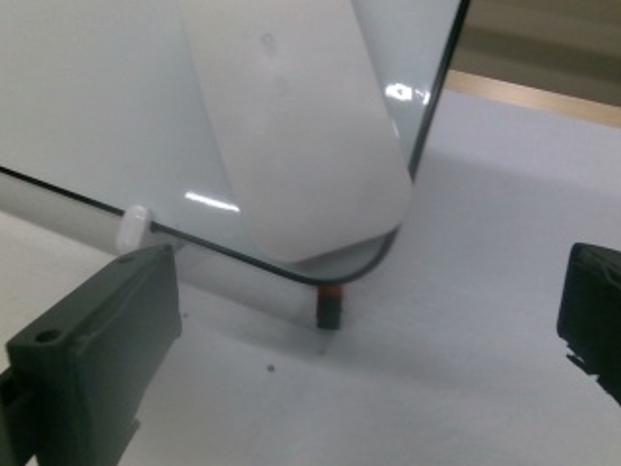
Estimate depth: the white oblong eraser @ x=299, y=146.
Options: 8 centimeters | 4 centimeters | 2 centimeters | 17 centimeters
17 centimeters

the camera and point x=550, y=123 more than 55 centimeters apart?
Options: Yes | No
No

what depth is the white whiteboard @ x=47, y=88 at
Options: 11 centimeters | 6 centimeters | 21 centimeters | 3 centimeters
21 centimeters

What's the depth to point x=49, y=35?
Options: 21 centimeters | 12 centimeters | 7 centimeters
21 centimeters

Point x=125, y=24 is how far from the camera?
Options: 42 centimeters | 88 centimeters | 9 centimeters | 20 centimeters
20 centimeters

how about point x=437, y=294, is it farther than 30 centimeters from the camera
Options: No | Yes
No

